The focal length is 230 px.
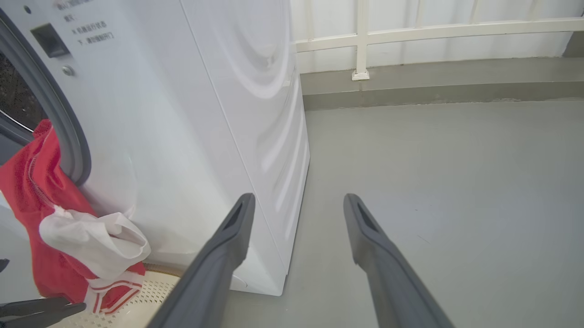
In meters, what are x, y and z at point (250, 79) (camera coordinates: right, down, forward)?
(-0.048, -0.099, 0.255)

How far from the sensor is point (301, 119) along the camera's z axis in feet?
1.765

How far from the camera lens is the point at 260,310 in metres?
0.399

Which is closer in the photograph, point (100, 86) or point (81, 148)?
point (100, 86)

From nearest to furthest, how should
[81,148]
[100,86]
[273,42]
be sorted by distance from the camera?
[100,86]
[81,148]
[273,42]

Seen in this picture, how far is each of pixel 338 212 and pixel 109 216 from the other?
1.413 feet

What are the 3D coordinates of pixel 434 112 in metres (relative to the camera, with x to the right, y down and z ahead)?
(0.498, -0.185, 0.769)

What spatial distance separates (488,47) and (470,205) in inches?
29.33

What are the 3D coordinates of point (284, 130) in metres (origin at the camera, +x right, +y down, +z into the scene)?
(-0.013, -0.061, 0.393)

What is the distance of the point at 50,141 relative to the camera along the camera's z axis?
26.1 cm

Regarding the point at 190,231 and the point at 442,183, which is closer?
the point at 190,231

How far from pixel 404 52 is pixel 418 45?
0.175 ft

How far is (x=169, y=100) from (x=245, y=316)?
0.401 m

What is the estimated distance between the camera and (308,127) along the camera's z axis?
2.709 ft

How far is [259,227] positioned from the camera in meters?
0.289

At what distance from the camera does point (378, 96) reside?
81.2 cm

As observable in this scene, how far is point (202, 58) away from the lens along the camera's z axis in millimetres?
172

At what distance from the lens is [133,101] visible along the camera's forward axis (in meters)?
0.150

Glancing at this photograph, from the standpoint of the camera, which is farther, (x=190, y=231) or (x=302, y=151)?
(x=302, y=151)

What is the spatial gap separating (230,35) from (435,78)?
850 millimetres

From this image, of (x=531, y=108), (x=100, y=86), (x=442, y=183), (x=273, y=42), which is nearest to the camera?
(x=100, y=86)

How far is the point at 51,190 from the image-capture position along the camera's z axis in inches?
10.11

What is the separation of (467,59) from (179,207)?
1.145 meters
